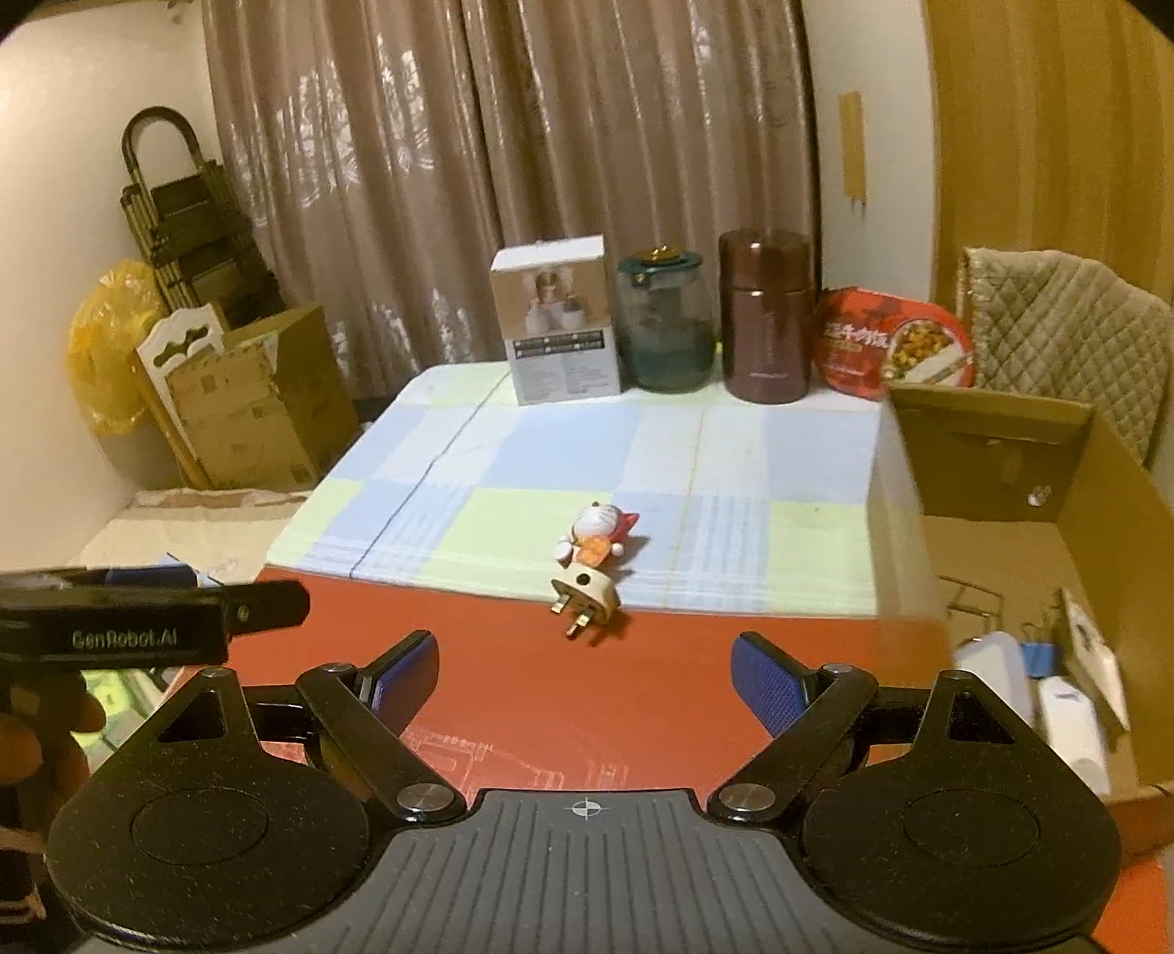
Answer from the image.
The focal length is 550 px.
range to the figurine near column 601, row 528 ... 429 millimetres
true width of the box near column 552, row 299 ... 131 millimetres
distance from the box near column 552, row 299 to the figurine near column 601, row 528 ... 309 millimetres
